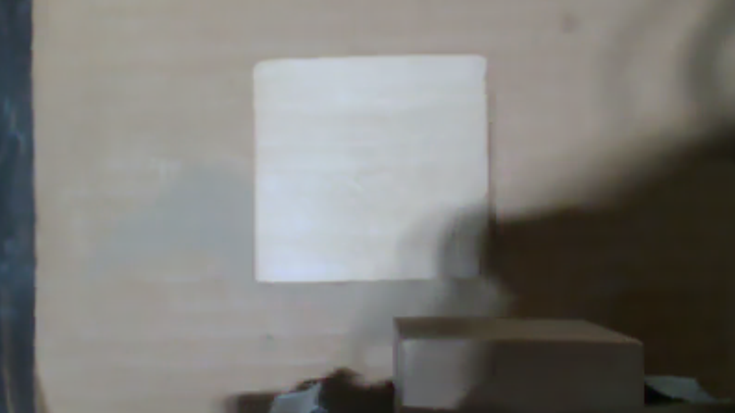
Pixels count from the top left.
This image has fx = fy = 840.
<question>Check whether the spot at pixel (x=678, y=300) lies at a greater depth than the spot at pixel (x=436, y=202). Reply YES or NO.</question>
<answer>YES</answer>
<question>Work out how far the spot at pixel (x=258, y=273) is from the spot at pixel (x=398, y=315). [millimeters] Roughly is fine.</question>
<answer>59 mm</answer>
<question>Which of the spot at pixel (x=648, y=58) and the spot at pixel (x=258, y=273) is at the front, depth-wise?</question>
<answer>The spot at pixel (x=258, y=273)</answer>
